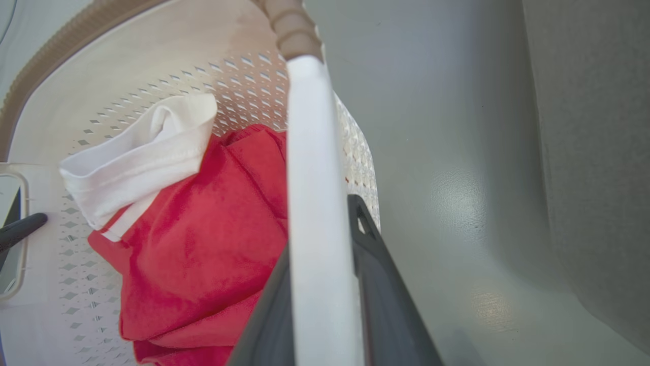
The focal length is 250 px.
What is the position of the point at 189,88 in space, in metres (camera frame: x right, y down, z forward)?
(-0.086, -0.059, 0.156)

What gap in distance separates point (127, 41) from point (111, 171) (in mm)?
72

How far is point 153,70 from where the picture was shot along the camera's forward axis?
143 millimetres

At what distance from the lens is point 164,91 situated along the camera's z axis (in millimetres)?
154

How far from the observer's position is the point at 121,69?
0.454ft

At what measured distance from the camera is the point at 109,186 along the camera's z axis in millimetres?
148

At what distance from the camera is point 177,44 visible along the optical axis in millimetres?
130

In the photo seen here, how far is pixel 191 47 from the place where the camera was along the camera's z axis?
5.17 inches

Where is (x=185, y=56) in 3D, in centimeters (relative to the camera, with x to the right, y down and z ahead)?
(-7.9, -7.1, 13.7)

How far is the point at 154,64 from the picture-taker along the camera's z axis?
0.14 metres

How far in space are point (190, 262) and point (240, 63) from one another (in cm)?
12.4

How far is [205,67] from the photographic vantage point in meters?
0.14

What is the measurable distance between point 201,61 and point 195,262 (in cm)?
12.0

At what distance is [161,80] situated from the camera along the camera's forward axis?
0.487 ft

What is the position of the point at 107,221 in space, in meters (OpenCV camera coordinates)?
(-0.147, 0.027, 0.162)
